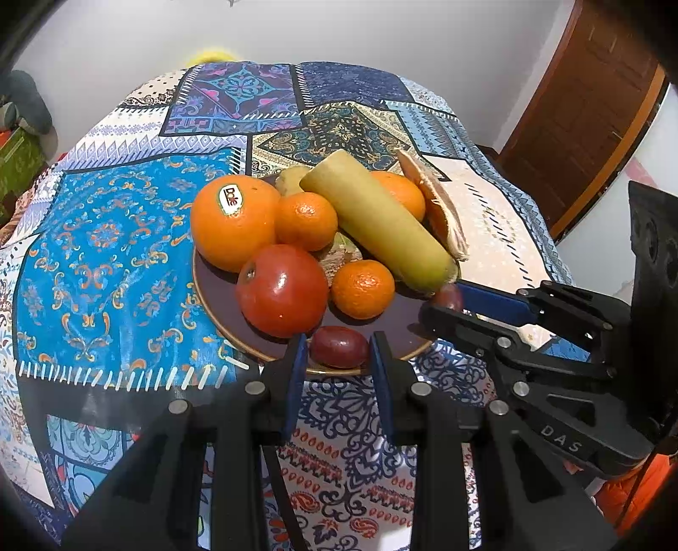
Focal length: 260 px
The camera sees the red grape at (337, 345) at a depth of 11.6 cm.
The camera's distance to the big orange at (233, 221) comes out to 12.8 cm.
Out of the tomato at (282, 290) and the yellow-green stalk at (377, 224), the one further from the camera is the yellow-green stalk.
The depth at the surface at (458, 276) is 17.6 cm.
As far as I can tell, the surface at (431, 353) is 16.1 cm from the camera.
